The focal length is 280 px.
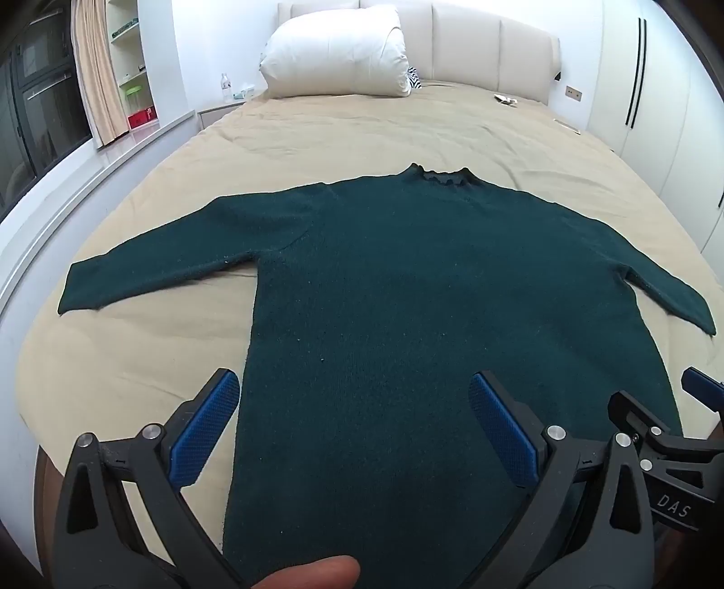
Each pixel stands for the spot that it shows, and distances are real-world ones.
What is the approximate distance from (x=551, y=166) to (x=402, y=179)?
48.3 cm

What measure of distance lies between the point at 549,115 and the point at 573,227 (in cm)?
137.6

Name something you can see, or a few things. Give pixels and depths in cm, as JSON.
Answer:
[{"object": "tan bed", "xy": [183, 153], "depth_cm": 63.8}]

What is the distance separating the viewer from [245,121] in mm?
774

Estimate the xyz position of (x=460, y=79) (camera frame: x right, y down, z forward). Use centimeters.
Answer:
(67.6, -137.1, 132.2)

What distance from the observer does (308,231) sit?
35.3cm

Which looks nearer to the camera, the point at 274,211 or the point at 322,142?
the point at 274,211

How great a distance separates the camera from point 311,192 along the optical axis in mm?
422

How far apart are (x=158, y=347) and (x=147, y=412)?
0.252 feet

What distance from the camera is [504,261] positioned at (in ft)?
1.018

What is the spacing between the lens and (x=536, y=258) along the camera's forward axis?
31.3 cm

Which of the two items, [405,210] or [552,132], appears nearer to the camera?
[405,210]

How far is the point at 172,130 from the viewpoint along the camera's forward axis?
127.4 centimetres

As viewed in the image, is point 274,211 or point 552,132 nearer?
point 274,211

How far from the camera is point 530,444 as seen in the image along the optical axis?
0.066 m

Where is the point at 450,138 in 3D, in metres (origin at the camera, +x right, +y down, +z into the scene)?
(0.245, -0.399, 0.619)

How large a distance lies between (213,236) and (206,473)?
30.8 cm

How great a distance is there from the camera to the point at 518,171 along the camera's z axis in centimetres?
50.7
